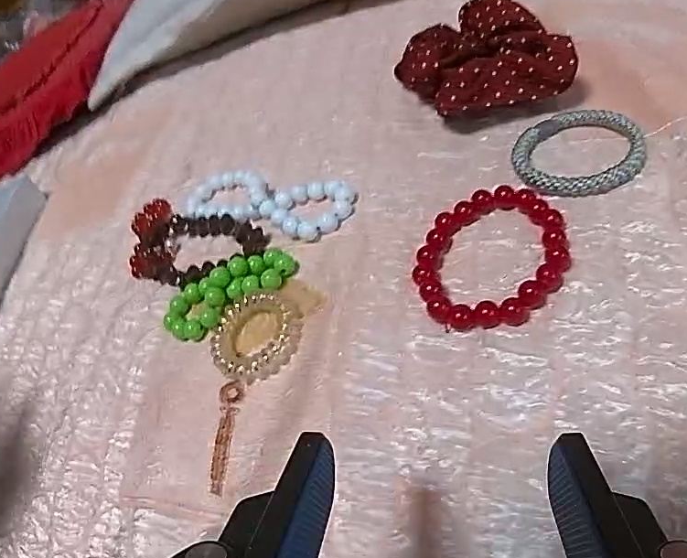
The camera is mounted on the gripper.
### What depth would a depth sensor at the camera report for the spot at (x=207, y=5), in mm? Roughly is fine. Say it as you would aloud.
four hundred thirty-seven millimetres

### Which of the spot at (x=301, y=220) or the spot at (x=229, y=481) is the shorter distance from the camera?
the spot at (x=229, y=481)

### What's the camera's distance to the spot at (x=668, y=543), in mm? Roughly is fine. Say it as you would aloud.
seventy-one millimetres

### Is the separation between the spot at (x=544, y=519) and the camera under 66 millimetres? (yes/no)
no

